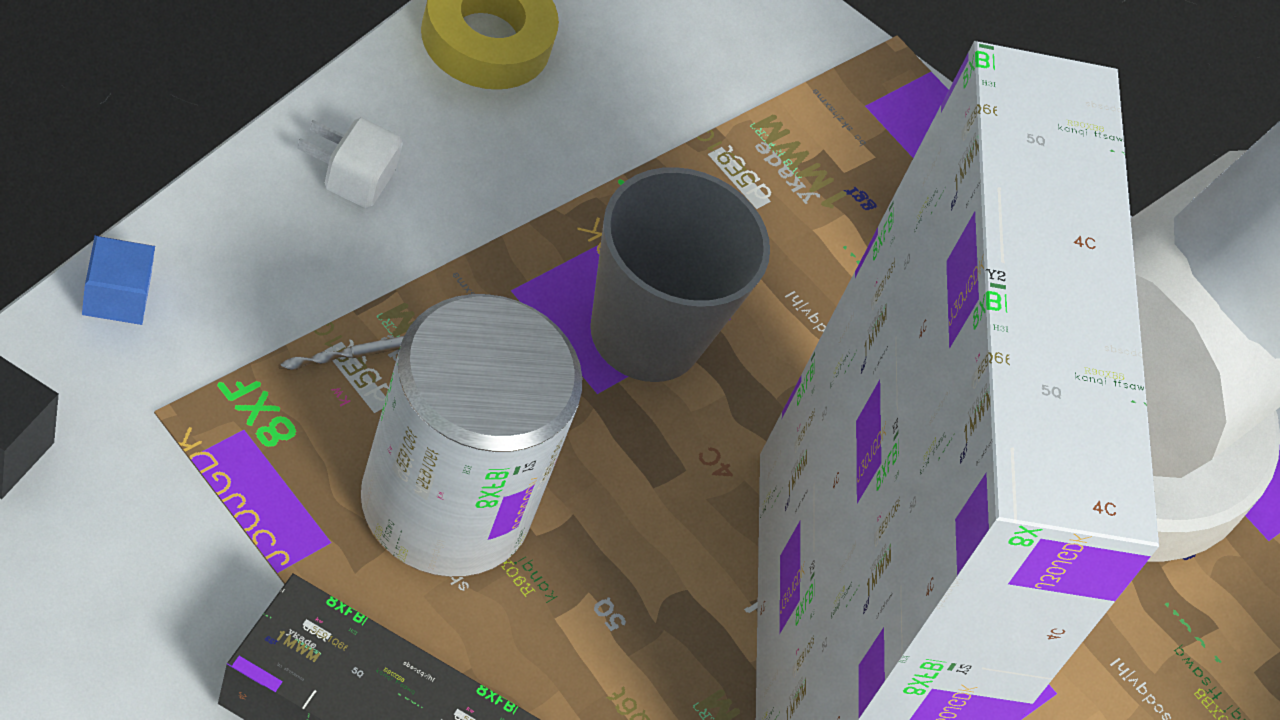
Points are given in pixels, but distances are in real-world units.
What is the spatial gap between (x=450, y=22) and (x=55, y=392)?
29.5 cm

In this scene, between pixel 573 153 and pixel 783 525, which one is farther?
pixel 573 153

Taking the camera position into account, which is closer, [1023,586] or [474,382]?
[1023,586]

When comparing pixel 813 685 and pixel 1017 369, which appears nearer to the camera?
pixel 1017 369

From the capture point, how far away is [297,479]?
1089 mm

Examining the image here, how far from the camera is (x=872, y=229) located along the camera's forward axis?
1241mm

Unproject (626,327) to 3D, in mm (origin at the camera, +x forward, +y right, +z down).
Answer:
(1125, -6, -14)

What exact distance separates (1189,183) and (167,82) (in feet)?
3.726

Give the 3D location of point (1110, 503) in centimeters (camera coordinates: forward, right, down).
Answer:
(81.9, 15.0, 4.6)

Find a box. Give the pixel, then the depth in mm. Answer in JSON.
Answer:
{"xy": [966, 421], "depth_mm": 854}

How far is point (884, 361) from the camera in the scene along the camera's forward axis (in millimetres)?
969

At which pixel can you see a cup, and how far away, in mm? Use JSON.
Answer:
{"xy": [677, 257], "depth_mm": 1168}

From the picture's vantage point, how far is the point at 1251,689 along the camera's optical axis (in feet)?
3.752

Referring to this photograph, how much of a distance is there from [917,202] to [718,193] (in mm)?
189

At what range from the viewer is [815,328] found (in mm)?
1199

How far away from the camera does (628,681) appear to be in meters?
1.072

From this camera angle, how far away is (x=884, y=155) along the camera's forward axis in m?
1.269

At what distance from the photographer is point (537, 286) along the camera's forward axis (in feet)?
3.854

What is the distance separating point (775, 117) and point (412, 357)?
32.8 cm
